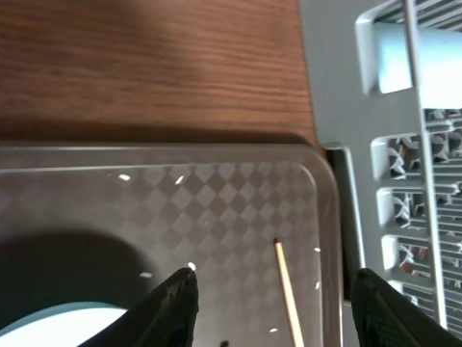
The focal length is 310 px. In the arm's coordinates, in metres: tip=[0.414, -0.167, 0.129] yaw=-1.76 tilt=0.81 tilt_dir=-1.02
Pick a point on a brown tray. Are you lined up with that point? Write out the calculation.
Brown tray: at (195, 203)
Going straight down, the gripper lands at: (148, 233)
Error right in the picture ≈ 0.032 m
Error up in the picture ≈ 0.018 m
Picture right, in the arm's axes = (cos(yaw), sin(yaw)) = (cos(-1.76), sin(-1.76)) = (-0.188, -0.982)
Picture up, in the arm's axes = (-sin(yaw), cos(yaw)) = (0.982, -0.188)
Move = error right × picture right + error up × picture up = 0.032 × (-0.188, -0.982) + 0.018 × (0.982, -0.188) = (0.012, -0.035) m
New position = tip + move = (0.414, -0.167) + (0.012, -0.035) = (0.426, -0.202) m
Length of the move = √(0.012² + (-0.035)²) = 0.037 m
Lined up (within 0.02 m)? 0.037 ≥ 0.02, so no
